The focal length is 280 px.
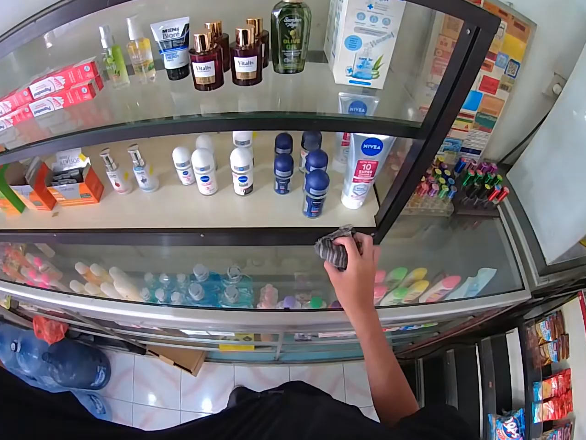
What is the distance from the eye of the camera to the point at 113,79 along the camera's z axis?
1.145 ft

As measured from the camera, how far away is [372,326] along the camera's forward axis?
428mm

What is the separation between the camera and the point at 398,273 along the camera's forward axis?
0.68m

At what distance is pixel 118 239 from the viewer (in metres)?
0.75

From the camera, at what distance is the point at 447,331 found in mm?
840

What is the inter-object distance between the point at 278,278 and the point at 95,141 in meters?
0.89

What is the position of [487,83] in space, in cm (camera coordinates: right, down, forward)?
(46.1, -32.6, 49.2)

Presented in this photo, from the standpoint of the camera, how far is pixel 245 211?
542mm

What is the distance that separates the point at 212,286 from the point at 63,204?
41.2 cm

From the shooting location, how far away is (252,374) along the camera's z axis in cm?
126.3

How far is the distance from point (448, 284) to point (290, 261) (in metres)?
0.69

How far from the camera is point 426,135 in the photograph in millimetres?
341

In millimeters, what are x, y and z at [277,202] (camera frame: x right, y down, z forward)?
(-30, -33, 543)

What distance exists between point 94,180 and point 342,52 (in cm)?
52.6

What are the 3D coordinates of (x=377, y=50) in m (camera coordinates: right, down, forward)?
(0.122, -0.242, 0.337)

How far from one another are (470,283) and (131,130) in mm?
901

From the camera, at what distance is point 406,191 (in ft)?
1.39
